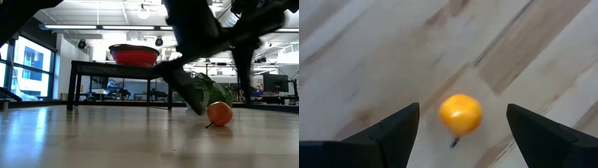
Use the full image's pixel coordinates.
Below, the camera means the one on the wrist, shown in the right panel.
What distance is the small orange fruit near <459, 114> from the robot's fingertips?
0.8 centimeters
